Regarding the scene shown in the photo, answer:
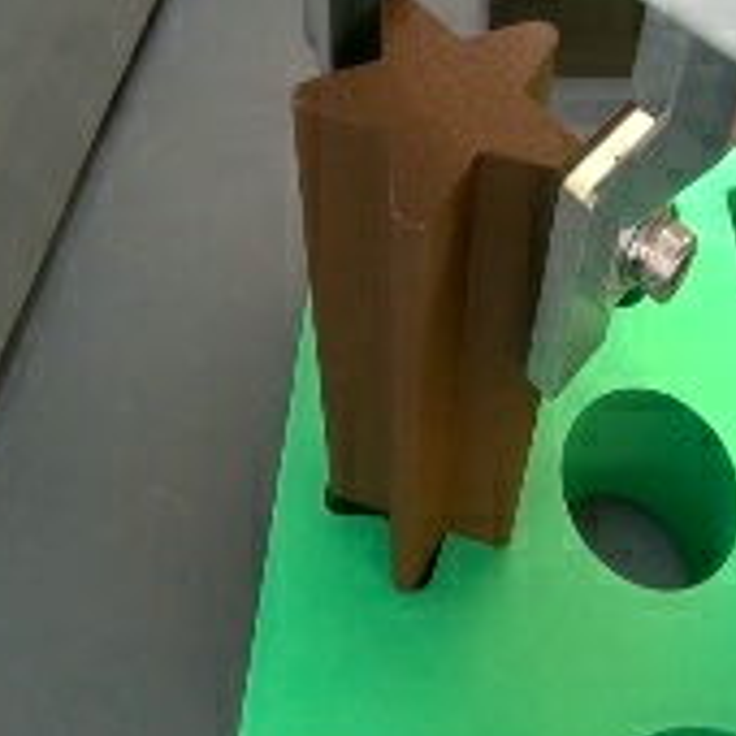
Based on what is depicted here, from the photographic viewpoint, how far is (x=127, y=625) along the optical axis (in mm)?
243

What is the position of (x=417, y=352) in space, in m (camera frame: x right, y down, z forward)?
(0.010, -0.002, 0.134)

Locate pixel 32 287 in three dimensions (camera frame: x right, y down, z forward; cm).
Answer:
(-15.7, -2.8, 32.7)

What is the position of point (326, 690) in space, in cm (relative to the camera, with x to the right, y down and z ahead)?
(-1.1, 6.3, 17.6)

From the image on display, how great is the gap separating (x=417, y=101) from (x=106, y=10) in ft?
1.104

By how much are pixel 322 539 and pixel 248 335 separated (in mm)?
123

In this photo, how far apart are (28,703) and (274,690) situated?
0.108 metres

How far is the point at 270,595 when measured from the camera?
0.190 metres

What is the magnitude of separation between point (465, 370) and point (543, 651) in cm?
6.4

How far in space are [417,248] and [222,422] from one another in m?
0.180

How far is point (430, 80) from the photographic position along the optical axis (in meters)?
0.133

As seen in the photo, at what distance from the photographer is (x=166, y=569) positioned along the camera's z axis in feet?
0.828

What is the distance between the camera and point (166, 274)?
1.069 feet

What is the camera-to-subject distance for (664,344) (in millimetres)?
219

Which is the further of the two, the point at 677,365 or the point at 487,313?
the point at 677,365

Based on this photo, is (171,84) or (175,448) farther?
(171,84)

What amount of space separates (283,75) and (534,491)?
0.269 metres

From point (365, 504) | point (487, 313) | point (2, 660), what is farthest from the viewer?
point (2, 660)

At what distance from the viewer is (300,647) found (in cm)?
18.2

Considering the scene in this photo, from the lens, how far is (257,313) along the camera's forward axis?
30.9 cm

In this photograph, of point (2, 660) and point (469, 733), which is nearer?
point (469, 733)

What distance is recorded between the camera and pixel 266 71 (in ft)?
1.312

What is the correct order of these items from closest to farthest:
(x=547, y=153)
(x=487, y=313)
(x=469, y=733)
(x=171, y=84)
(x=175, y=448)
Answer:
(x=547, y=153) → (x=487, y=313) → (x=469, y=733) → (x=175, y=448) → (x=171, y=84)
